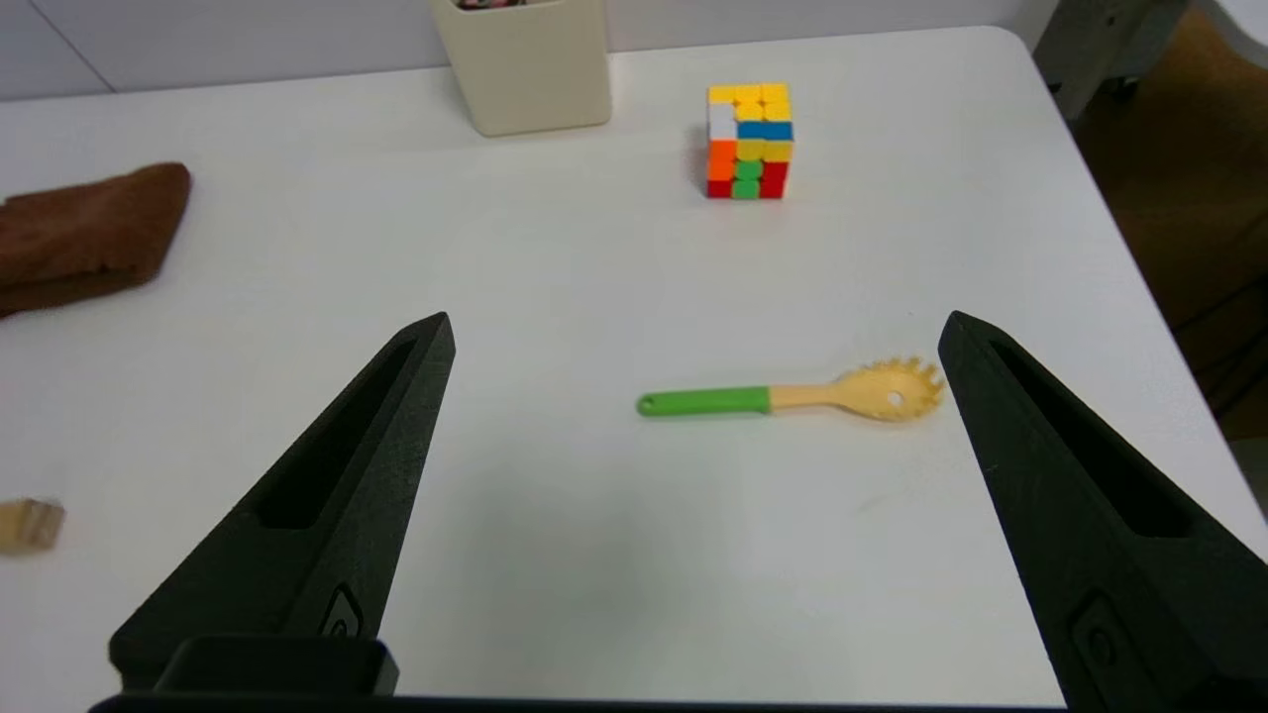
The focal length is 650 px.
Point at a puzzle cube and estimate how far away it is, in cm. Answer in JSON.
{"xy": [750, 115], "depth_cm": 43.0}
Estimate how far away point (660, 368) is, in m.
0.406
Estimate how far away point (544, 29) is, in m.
0.443
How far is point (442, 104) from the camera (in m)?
0.543
